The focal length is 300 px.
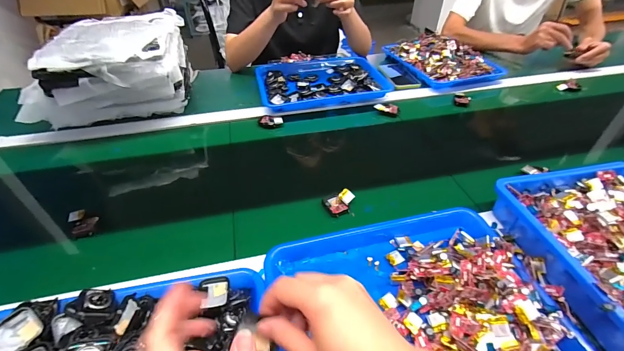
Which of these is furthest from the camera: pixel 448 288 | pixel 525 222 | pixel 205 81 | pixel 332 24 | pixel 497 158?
pixel 497 158

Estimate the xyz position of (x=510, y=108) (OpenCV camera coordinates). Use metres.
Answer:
(0.765, -0.258, 1.173)

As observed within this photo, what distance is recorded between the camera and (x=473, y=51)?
905 millimetres

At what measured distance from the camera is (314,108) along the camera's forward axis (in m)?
0.75

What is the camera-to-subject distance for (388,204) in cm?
58.0

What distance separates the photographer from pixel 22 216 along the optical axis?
75.5 cm

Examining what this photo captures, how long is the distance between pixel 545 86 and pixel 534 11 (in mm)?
374

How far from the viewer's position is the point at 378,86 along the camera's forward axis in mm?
765

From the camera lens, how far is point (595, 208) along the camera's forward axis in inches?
17.34

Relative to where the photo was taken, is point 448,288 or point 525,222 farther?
point 525,222

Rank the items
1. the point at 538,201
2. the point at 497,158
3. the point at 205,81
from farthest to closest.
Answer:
the point at 497,158 → the point at 205,81 → the point at 538,201

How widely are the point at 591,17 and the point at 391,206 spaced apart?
3.515 ft

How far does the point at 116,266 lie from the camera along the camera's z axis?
603mm

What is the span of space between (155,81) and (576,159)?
154.7cm

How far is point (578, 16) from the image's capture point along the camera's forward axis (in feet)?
3.46

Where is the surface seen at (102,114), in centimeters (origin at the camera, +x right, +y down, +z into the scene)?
(-47.7, -13.9, 69.6)

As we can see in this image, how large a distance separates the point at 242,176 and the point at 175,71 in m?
0.46

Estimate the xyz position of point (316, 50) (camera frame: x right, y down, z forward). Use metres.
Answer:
(0.016, -0.428, 1.045)

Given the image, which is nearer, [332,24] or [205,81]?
[205,81]

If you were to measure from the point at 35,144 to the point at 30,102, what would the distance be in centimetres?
9.9

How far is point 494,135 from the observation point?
1.24 meters

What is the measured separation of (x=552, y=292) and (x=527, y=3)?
1.12 metres

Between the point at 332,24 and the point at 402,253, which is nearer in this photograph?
the point at 402,253
